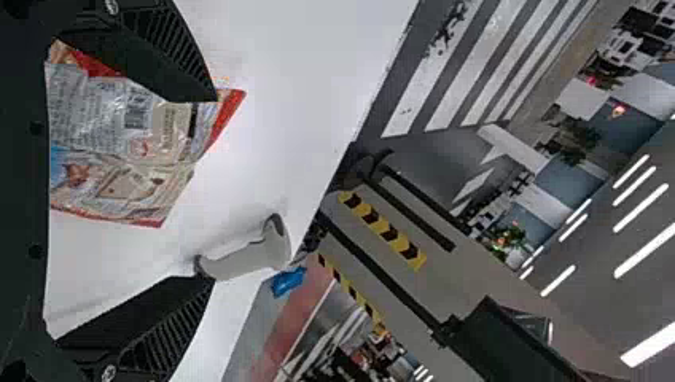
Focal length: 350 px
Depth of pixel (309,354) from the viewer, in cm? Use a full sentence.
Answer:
The range from the camera to pixel (309,354) is 611.9 cm.
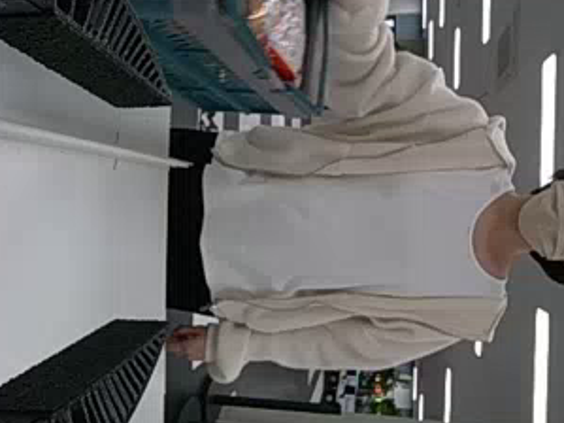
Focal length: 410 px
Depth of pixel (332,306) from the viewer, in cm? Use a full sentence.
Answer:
The range from the camera to pixel (332,306) is 76.1 cm.
